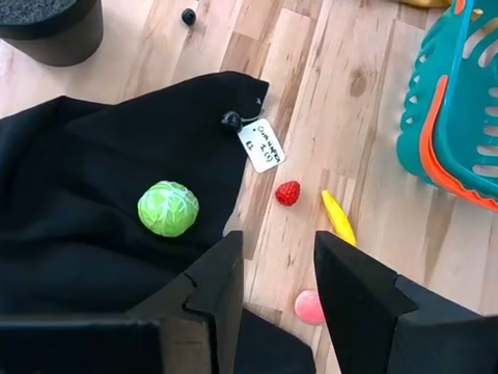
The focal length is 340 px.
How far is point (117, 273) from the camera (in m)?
0.283
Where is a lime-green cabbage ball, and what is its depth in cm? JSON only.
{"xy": [167, 206], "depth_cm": 28.5}
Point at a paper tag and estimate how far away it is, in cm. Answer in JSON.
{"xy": [263, 145], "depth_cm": 35.1}
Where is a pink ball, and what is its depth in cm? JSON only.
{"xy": [308, 310], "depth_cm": 32.4}
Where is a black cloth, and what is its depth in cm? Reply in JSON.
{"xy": [38, 245], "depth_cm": 26.4}
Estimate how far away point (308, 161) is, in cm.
36.3
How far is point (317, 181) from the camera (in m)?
0.362
